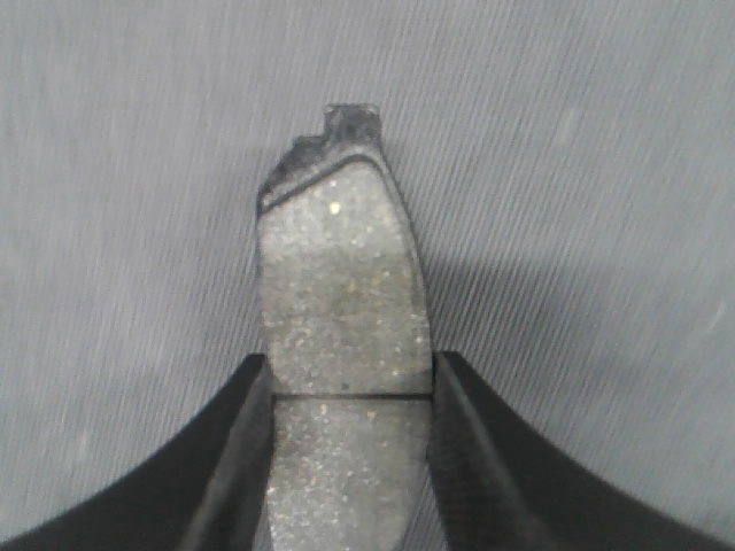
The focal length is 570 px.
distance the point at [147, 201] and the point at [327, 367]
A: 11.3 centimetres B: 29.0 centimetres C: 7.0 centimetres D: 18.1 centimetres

C

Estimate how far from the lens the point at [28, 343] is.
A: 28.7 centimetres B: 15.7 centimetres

B

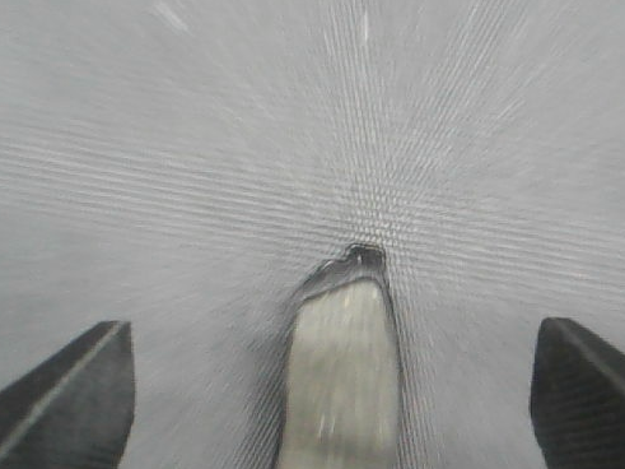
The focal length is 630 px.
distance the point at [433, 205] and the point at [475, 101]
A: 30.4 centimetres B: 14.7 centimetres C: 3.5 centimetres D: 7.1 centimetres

C

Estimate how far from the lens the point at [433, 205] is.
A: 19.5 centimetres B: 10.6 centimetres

A

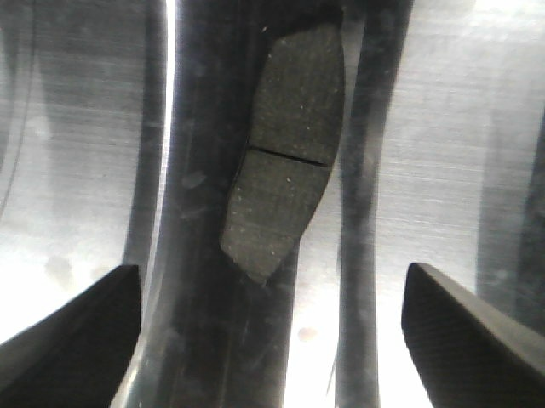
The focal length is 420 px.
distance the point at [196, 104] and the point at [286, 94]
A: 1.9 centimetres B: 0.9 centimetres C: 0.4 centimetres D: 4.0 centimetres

D

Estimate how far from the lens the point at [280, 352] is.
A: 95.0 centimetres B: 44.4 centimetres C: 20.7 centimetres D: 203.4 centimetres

C

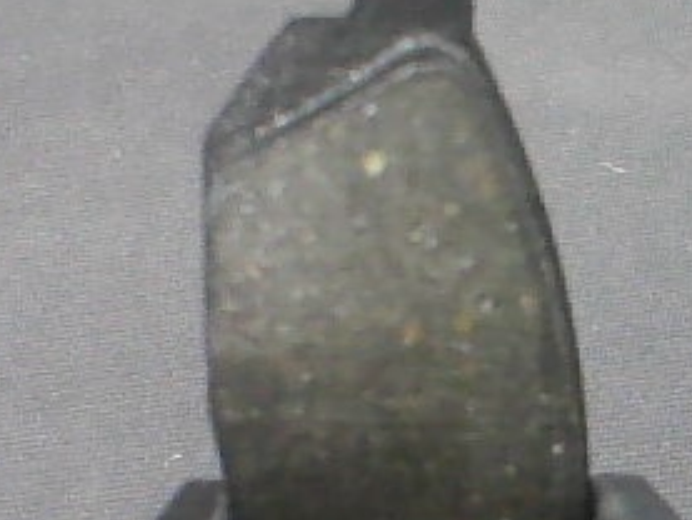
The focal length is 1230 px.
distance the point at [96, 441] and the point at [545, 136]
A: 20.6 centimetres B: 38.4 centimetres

A

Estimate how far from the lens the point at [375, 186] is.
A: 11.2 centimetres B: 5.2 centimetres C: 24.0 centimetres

A

